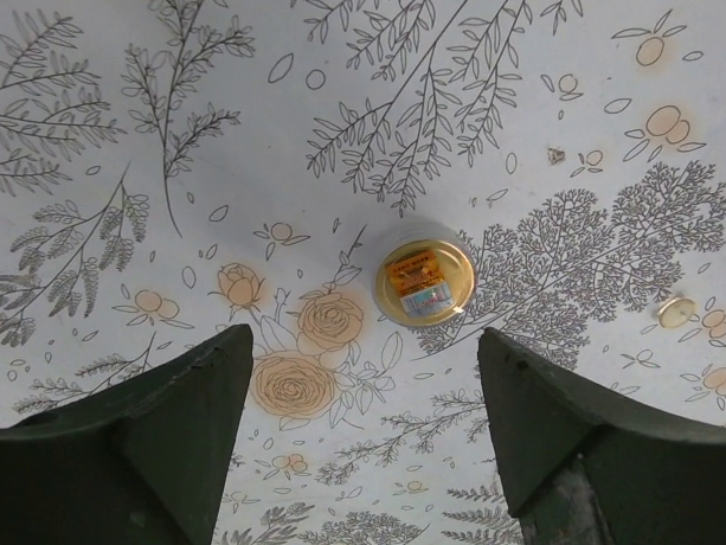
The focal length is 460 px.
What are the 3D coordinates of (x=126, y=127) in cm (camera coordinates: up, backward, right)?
(4.9, -15.5, -7.9)

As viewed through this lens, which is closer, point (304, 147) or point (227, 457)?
point (227, 457)

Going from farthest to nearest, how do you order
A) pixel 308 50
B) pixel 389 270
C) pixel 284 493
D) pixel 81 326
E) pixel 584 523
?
pixel 284 493
pixel 81 326
pixel 389 270
pixel 308 50
pixel 584 523

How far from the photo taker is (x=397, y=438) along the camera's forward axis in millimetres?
229

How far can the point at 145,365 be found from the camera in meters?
0.204

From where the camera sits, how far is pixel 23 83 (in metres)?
0.148

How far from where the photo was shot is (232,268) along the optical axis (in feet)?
0.595

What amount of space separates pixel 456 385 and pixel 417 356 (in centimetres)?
2.6

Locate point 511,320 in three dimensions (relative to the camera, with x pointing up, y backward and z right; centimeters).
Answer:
(-2.0, -19.5, 6.3)

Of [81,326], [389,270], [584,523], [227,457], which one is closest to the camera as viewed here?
[584,523]

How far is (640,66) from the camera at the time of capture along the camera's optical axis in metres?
0.148

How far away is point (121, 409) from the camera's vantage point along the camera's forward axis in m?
0.077

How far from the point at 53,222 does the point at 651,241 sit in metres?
0.228

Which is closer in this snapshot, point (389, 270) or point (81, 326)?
point (389, 270)

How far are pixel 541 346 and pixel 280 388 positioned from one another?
0.390 ft

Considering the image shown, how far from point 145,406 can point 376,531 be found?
0.758 feet

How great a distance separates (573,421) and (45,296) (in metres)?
0.198

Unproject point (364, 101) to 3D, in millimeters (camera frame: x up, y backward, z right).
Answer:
(56, -152, 0)

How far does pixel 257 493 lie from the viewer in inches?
9.75

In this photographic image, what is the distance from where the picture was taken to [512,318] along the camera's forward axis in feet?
0.638

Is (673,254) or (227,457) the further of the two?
(673,254)

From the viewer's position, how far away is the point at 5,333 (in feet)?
0.639

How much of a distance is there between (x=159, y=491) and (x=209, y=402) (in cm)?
2.7
